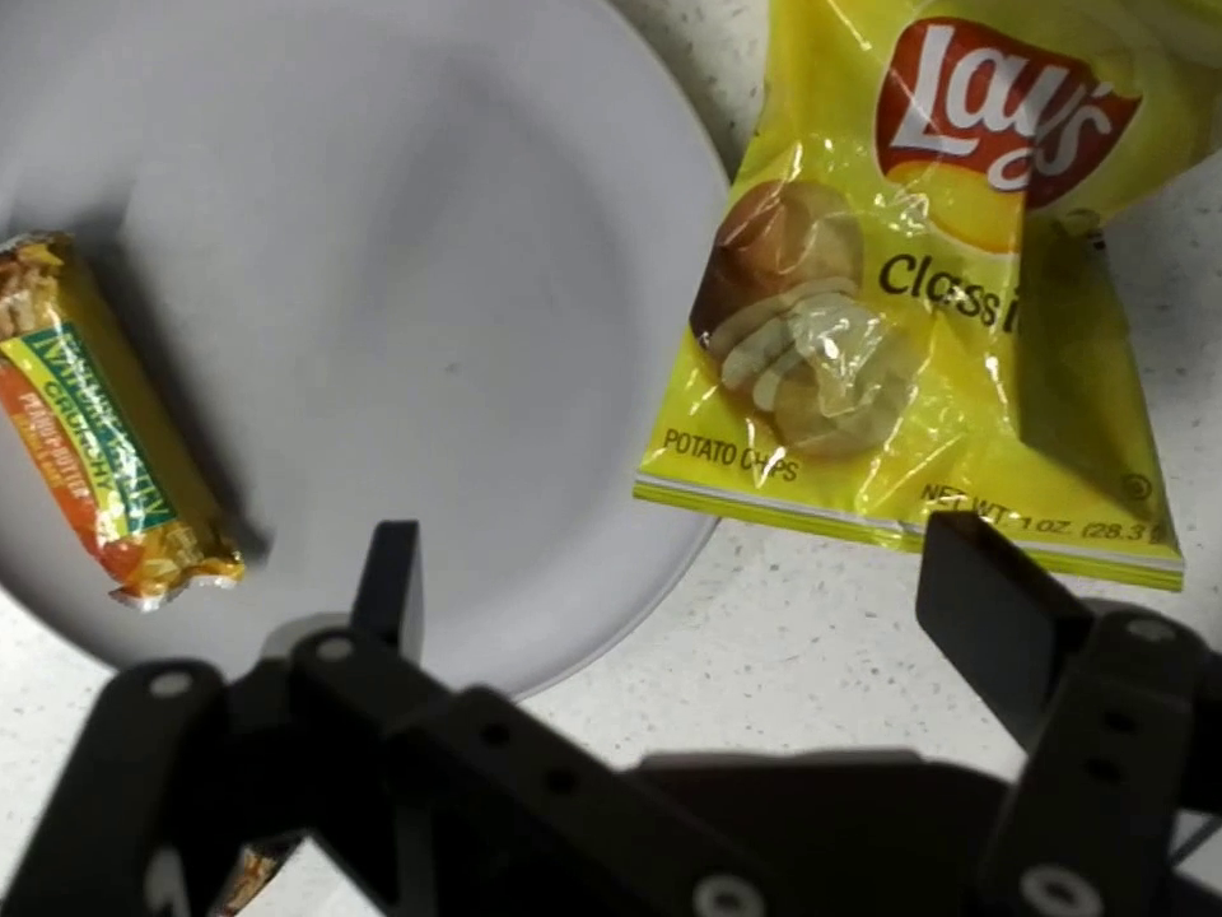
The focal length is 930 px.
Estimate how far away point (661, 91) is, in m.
0.24
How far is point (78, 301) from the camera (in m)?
0.26
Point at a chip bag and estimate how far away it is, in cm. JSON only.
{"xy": [896, 317], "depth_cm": 21.8}
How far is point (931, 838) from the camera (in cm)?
8.4
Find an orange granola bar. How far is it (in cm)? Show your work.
Position in the image: (89, 427)
Edges: (27, 452), (151, 382)
Apparent span = √((151 - 27)² + (452 - 382)²) = 142 px
Physical span ≈ 4.2 cm
Distance = focal length × physical span / apparent span = 930 × 4.2 / 142 = 27.5 cm
